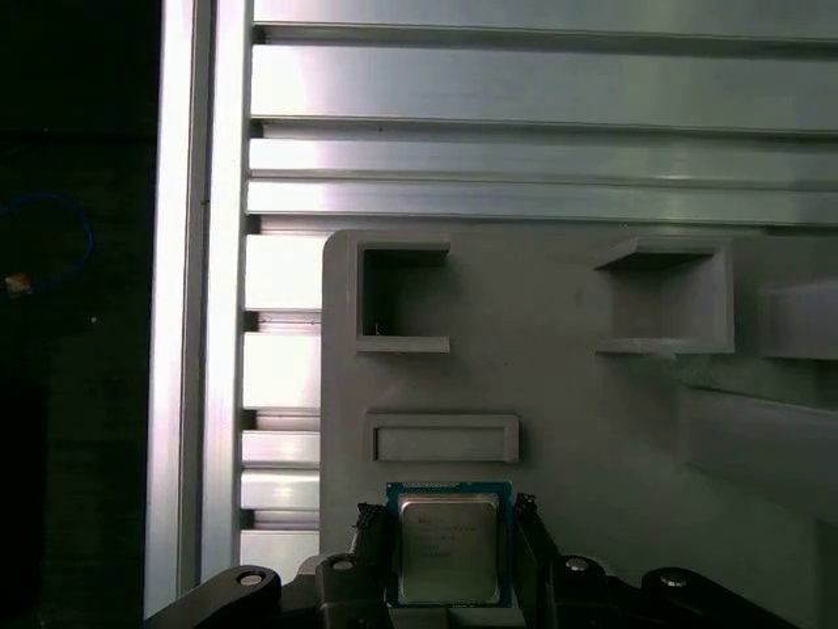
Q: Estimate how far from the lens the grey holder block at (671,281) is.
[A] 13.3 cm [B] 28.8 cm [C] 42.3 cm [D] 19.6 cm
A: D
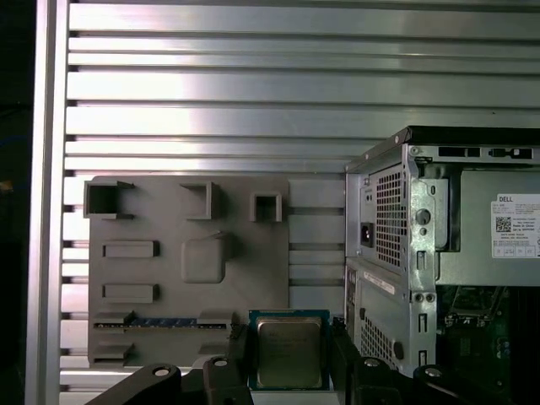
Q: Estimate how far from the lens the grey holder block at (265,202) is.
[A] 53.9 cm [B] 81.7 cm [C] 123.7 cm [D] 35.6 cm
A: D
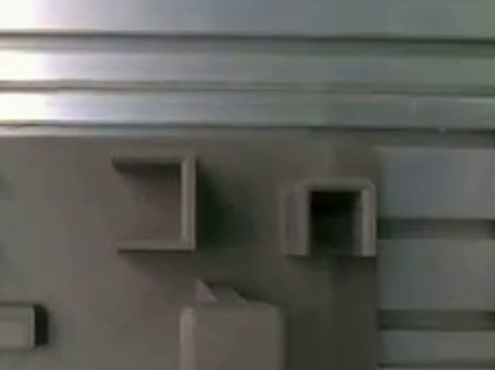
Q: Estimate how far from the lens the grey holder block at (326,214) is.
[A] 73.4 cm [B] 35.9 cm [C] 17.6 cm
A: B
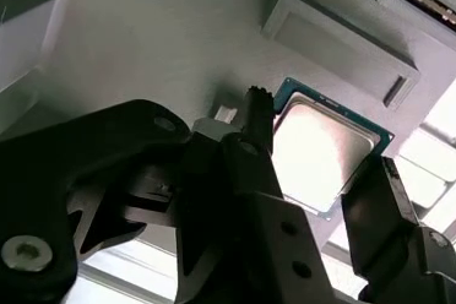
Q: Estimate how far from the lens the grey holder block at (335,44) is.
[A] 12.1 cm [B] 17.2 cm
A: B
